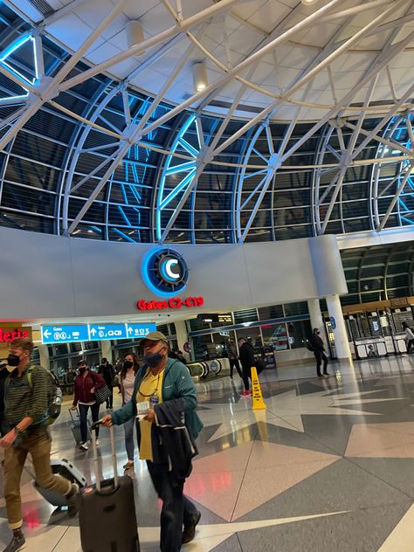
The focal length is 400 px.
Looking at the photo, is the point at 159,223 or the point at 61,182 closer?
the point at 61,182

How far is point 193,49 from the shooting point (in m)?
11.7

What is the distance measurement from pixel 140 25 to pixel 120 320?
1303 cm

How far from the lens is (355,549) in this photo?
9.63 feet

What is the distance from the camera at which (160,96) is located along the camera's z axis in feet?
40.8

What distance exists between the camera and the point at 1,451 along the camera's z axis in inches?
377

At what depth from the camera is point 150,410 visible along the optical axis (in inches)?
115

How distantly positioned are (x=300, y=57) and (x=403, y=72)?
6027 mm

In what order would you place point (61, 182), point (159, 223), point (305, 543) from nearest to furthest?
point (305, 543) < point (61, 182) < point (159, 223)

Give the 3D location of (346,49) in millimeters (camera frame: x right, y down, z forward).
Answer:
(4032, -6559, 11461)

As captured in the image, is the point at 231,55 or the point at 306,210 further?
the point at 306,210

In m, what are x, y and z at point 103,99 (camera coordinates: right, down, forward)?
(-4.32, -7.39, 16.55)

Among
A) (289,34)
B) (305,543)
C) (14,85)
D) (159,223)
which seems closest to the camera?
(305,543)

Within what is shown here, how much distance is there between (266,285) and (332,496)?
62.0 ft

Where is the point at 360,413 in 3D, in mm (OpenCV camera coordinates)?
(2867, 2573, 7406)

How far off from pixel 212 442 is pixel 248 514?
10.6 feet

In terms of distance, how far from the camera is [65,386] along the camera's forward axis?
25.5m

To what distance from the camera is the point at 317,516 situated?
11.7ft

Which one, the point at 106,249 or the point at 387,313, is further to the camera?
the point at 387,313

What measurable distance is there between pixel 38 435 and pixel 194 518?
1.78m

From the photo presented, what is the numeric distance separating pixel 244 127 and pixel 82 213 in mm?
7240

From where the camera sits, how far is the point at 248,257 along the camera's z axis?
2252 centimetres

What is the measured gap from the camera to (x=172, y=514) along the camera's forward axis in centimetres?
302
